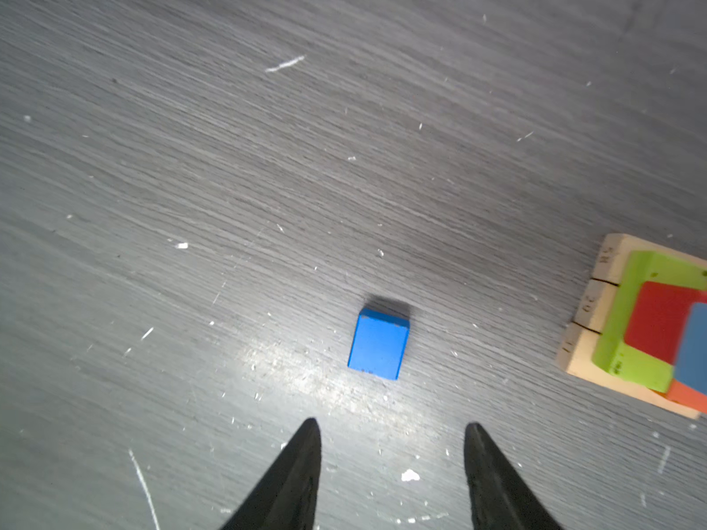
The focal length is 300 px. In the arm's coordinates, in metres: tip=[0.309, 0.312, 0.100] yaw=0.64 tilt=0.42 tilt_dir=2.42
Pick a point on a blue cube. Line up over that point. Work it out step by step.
Blue cube: at (378, 343)
Where the gripper would land: (405, 355)
Gap right in the image ~ -0.015 m
Gap up in the image ~ 0.006 m
Image right, in the arm's axes = (cos(yaw), sin(yaw)) = (cos(0.64), sin(0.64)) = (0.802, 0.597)
Image up, in the arm's axes = (-sin(yaw), cos(yaw)) = (-0.597, 0.802)
Move = gap right * image right + gap up * image up = -0.015 * (0.802, 0.597) + 0.006 * (-0.597, 0.802) = (-0.016, -0.004) m
Goal = tip + move = (0.309, 0.312) + (-0.016, -0.004) = (0.293, 0.308) m
Length of the move = sqrt((-0.016)**2 + (-0.004)**2) = 0.016 m
Lined up to begin with (within 0.02 m)? 0.016 < 0.02, so yes
